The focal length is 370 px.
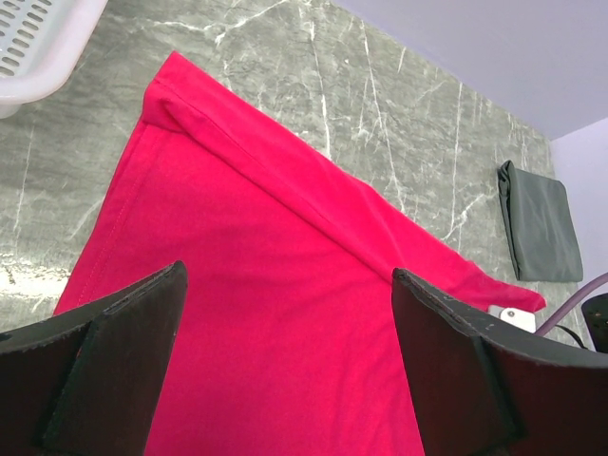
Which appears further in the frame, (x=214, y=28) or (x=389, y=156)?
(x=389, y=156)

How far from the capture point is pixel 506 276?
1.979 feet

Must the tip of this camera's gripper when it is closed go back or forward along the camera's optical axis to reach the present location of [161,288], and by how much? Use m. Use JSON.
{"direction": "back", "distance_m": 0.026}

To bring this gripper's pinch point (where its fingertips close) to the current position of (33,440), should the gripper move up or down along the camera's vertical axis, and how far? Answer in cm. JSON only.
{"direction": "down", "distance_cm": 2.2}

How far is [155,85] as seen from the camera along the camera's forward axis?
325 millimetres

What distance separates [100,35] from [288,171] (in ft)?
0.695

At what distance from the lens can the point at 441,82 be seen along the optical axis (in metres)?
0.639

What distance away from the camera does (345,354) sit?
388 mm

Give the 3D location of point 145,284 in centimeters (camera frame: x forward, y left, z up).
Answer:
(11.8, 5.0, -1.7)

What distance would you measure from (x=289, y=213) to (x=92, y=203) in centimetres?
18.3

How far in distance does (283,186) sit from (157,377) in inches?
11.26

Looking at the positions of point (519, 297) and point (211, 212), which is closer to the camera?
point (211, 212)

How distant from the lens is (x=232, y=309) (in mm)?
334

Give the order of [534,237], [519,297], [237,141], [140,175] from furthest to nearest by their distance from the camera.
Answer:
[534,237], [519,297], [237,141], [140,175]

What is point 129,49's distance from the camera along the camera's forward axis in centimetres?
34.2

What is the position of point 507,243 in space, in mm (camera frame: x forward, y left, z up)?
(630, -350, -23)

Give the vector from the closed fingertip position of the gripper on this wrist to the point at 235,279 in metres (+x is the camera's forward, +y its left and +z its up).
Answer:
(0.193, 0.056, -0.028)

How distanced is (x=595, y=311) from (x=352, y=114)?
340 millimetres

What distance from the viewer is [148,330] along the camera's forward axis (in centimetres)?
11.4

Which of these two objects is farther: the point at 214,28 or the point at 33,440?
the point at 214,28

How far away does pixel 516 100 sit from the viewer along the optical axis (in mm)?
736

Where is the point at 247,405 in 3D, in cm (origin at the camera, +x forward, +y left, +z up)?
(32.0, 4.8, -15.1)

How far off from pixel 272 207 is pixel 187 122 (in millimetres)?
115

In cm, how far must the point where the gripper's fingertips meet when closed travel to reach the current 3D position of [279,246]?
22.9

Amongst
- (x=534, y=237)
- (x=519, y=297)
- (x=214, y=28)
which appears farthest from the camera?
(x=534, y=237)

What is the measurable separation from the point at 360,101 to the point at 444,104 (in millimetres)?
204

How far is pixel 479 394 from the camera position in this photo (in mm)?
75
